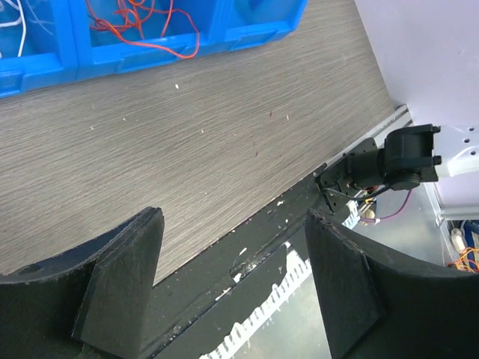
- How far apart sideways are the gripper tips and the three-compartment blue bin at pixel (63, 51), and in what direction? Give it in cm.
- 13.3 centimetres to the left.
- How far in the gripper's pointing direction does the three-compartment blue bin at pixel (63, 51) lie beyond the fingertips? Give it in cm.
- 14.2 centimetres.
